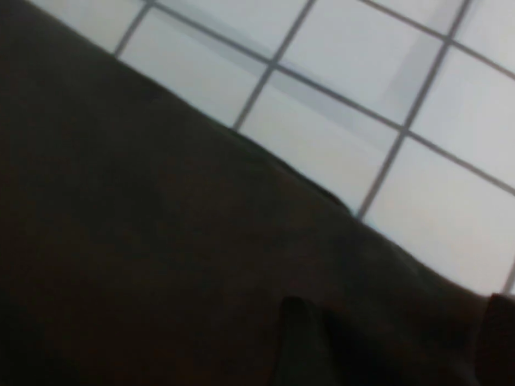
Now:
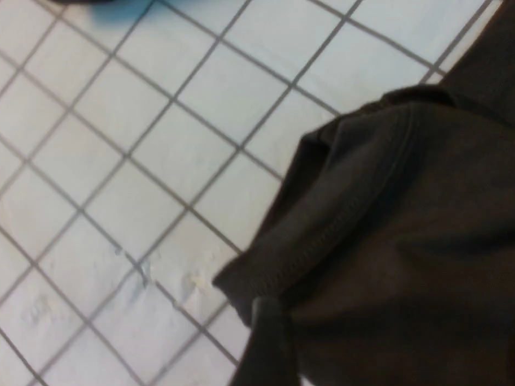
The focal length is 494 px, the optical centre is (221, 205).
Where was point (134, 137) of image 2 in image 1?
out of view
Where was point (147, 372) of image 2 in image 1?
out of view
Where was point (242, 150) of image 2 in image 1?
out of view
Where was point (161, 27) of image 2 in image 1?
out of view
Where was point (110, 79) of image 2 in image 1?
out of view
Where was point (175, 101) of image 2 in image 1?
out of view
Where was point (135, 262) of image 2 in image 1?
out of view
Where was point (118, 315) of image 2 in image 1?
out of view
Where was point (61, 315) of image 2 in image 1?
out of view
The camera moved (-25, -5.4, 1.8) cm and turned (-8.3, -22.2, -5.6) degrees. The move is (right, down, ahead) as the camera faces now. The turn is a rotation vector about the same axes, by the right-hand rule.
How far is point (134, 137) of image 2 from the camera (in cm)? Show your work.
In image 1: out of view, so can't triangulate
Estimated depth ~ 27.0 cm
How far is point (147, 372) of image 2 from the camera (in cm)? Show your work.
In image 1: out of view, so can't triangulate
Estimated depth ~ 24.4 cm
